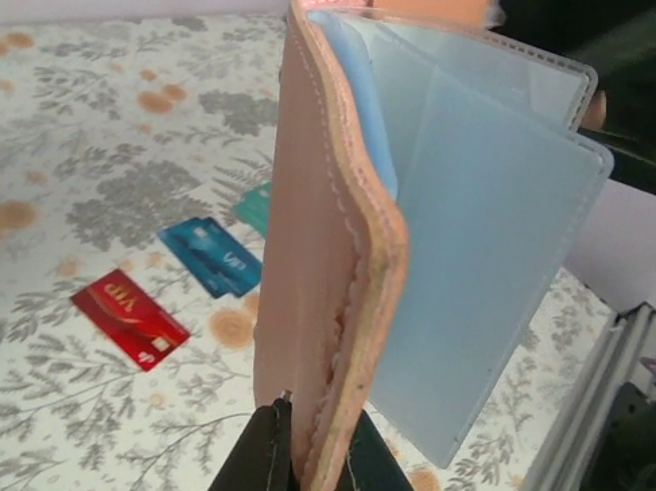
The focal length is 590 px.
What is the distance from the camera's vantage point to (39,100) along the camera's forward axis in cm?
56.9

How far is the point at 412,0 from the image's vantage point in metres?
0.129

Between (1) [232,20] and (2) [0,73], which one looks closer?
(2) [0,73]

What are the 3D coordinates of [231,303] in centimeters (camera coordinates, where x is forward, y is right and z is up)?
(51.1, -8.6, -5.1)

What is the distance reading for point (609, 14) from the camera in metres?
0.194

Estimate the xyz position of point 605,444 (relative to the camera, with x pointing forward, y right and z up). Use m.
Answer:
(0.609, 0.282, -0.202)

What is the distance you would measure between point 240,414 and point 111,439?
97 millimetres

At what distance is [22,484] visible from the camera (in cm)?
34.3

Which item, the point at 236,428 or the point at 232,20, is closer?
the point at 236,428

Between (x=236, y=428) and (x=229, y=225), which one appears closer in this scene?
(x=236, y=428)

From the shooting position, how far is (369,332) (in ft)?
0.212

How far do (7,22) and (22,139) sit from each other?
19.8 centimetres

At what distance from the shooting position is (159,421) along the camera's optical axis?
1.348ft

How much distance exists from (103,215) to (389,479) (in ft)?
1.605

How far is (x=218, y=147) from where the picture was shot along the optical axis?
0.654 meters

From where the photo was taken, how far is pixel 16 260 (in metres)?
0.440

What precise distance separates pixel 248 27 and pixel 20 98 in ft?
1.392
